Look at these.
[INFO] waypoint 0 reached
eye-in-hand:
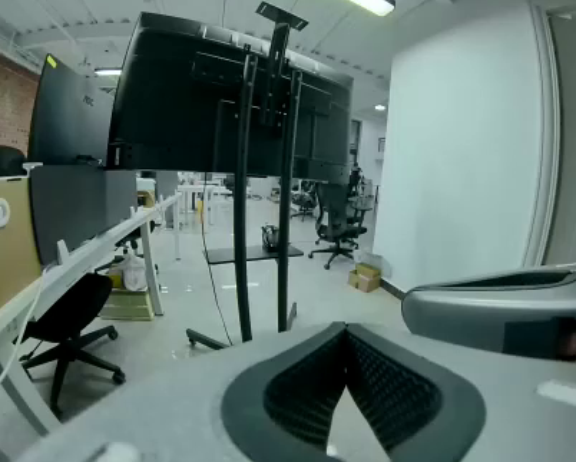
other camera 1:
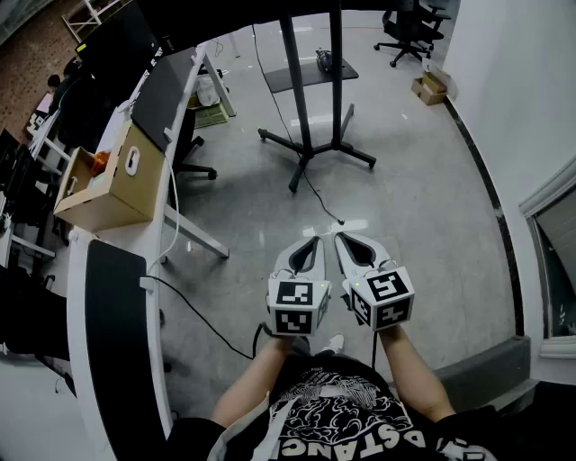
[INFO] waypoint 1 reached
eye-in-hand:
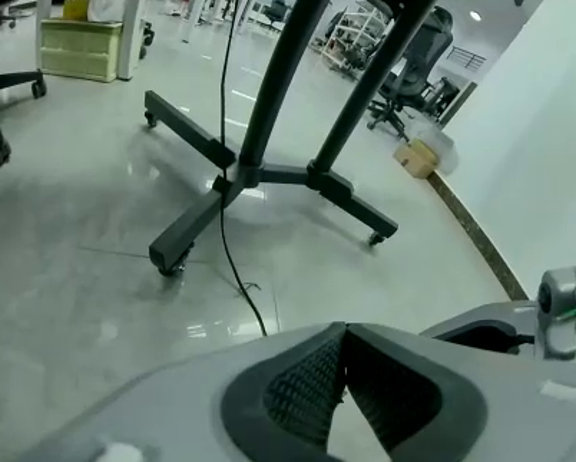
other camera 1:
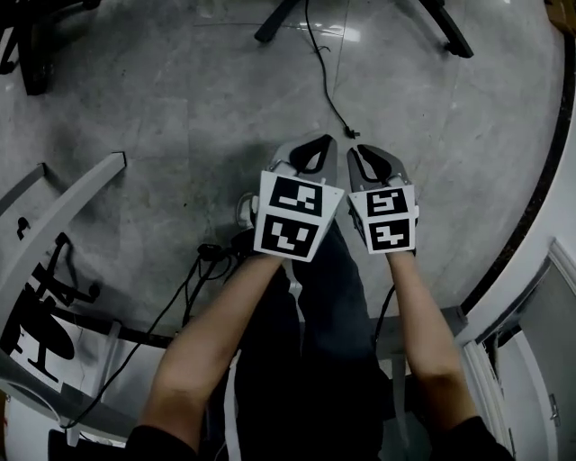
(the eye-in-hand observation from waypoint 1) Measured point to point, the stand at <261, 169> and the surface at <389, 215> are 578 mm apart.
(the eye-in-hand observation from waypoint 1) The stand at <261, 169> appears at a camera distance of 476 mm.
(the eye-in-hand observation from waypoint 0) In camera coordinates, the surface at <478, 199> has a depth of 1019 mm.
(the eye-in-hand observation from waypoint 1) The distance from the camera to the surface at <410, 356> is 65 mm.
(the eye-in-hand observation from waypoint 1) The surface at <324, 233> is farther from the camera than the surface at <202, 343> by 268 mm.
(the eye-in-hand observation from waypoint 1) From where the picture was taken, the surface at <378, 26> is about 3094 mm away.
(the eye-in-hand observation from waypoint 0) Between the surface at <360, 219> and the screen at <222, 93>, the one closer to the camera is the screen at <222, 93>.
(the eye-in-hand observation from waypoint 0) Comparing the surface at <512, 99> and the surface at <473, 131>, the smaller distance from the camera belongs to the surface at <512, 99>.
